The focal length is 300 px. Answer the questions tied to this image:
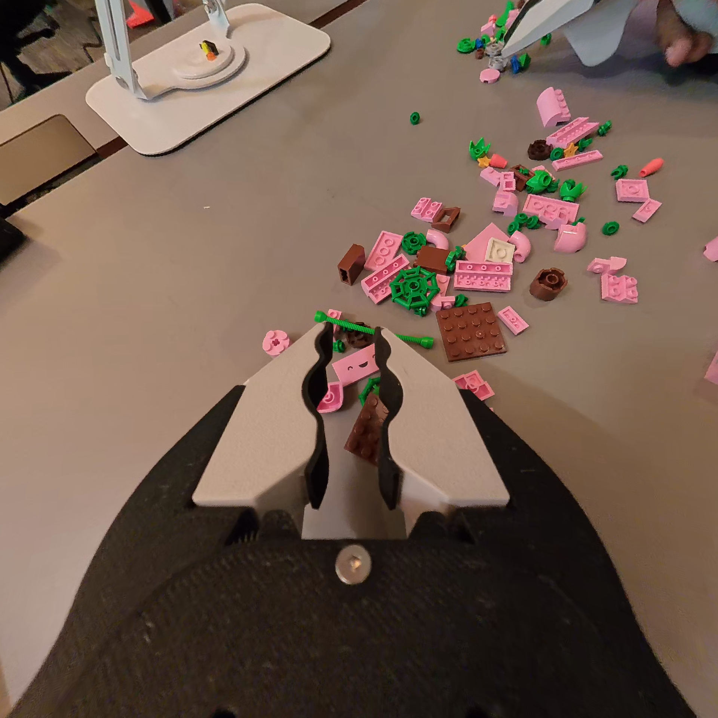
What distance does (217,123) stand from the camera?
27.8cm

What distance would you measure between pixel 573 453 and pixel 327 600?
0.15 meters

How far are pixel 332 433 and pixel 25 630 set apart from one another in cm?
16.8

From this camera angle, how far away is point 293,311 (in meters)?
0.19

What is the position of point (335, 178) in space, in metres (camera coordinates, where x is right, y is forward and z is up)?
(-0.018, 0.235, 0.141)

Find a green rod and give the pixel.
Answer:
[411, 338]

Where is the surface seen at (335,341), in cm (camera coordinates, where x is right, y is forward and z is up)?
(-1.4, 17.6, 1.0)

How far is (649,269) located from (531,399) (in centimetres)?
11.2

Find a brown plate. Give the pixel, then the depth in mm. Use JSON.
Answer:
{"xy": [367, 427], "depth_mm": 156}

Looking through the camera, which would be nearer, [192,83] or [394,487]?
[394,487]

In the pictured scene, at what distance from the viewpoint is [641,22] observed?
0.875 ft

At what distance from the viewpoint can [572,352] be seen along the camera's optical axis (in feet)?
0.54

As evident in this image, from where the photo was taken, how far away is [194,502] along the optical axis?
0.06m

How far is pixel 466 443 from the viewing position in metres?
0.08

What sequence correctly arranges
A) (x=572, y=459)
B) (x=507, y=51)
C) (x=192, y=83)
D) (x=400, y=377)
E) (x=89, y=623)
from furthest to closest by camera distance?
(x=192, y=83) → (x=507, y=51) → (x=572, y=459) → (x=400, y=377) → (x=89, y=623)

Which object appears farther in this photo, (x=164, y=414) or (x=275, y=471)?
(x=164, y=414)

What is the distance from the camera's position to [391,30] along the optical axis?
0.31m

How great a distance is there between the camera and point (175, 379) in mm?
184

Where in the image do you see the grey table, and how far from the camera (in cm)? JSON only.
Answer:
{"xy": [194, 291], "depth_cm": 20.7}

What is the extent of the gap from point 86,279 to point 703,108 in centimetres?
46.9
